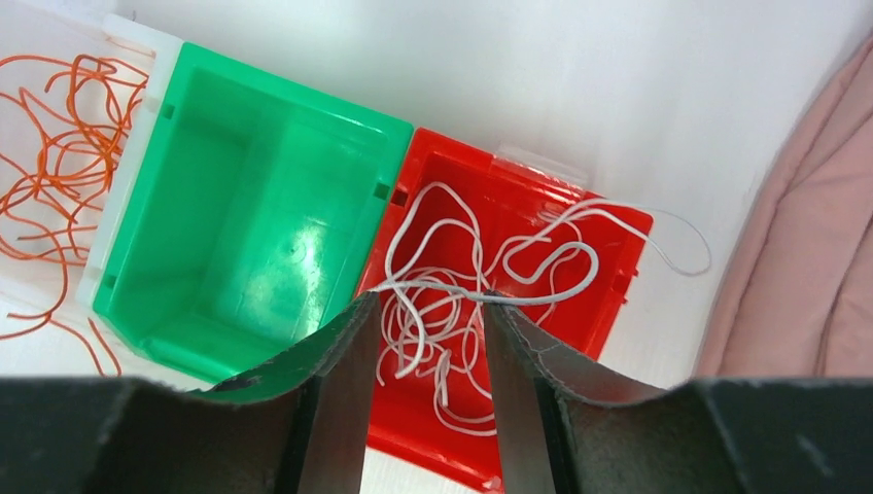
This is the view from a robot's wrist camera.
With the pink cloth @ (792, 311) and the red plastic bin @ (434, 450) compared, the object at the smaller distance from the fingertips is the red plastic bin.
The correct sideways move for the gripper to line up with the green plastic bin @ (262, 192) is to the left.
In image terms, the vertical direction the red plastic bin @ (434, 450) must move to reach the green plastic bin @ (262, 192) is up.
